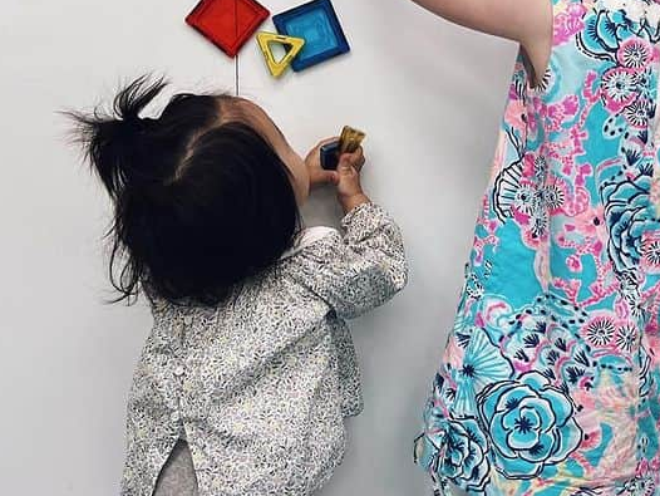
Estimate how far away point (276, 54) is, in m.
1.377
